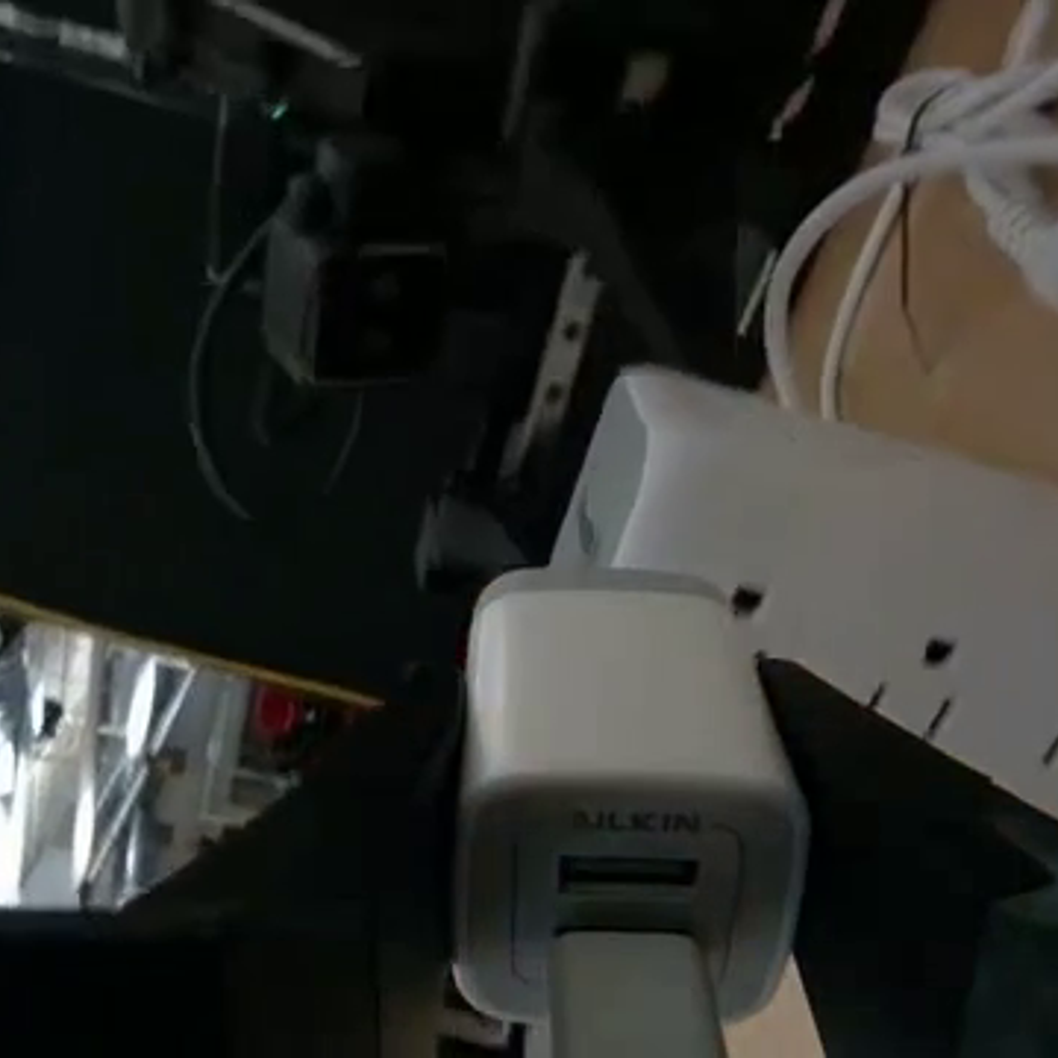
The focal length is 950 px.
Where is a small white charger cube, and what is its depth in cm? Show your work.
Pixel: (627, 747)
Edges: (461, 794), (799, 802)
Span in pixels = sqrt((799 - 461)**2 + (802 - 794)**2) = 338 px
Actual span ~ 2.7 cm
Depth = focal length * actual span / span in pixels = 950 * 2.7 / 338 = 7.6 cm
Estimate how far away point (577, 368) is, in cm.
27.5
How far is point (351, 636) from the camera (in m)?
1.475
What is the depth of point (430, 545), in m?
0.310
